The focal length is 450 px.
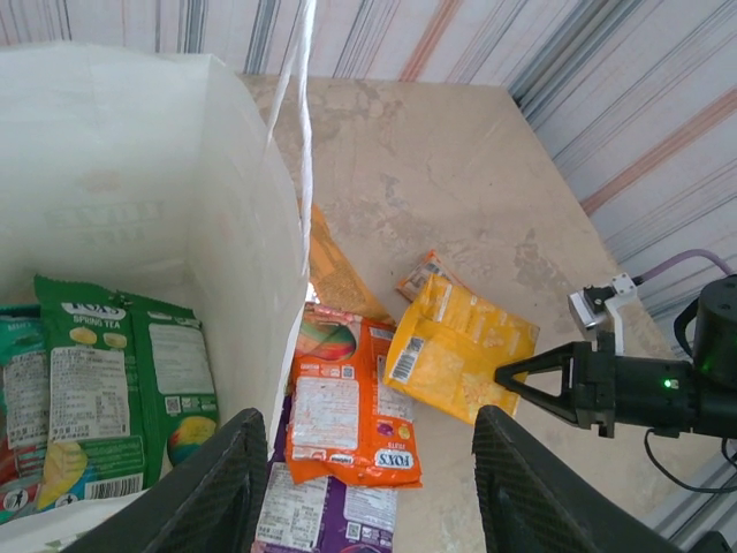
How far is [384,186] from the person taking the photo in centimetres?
61.1

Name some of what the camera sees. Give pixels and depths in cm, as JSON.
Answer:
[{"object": "green packet", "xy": [151, 386], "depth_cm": 32.6}]

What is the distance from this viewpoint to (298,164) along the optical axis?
0.569 m

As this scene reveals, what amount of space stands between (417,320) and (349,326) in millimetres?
69

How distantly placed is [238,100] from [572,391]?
0.329 m

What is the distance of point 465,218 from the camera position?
0.647m

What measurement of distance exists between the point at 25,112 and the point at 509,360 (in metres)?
0.412

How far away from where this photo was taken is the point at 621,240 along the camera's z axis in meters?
0.803

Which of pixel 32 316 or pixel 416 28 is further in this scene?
pixel 416 28

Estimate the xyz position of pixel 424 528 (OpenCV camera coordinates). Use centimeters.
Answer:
(5.7, 24.0, 42.1)

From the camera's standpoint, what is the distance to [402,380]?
1.358ft

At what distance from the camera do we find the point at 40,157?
0.805ft

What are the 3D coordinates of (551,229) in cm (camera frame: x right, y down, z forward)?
(30.0, -7.0, 71.7)

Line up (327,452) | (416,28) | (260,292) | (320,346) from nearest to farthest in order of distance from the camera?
(260,292) → (327,452) → (320,346) → (416,28)

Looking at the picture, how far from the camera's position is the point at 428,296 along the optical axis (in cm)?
45.6

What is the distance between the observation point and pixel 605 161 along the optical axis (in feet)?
2.632

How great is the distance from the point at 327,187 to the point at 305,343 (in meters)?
0.224

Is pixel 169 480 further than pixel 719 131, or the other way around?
pixel 719 131
